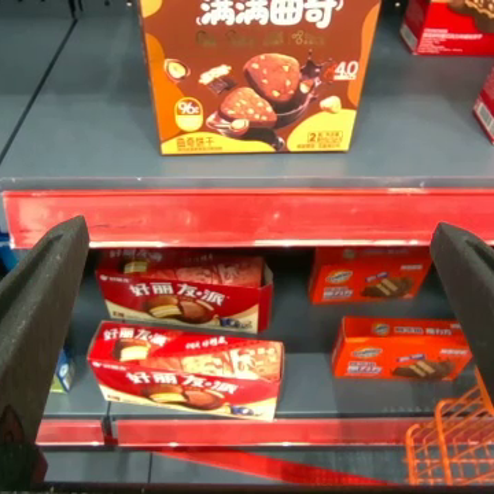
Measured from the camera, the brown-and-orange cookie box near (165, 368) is 50.2 cm away.
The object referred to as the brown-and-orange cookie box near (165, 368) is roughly 22.0 cm long.
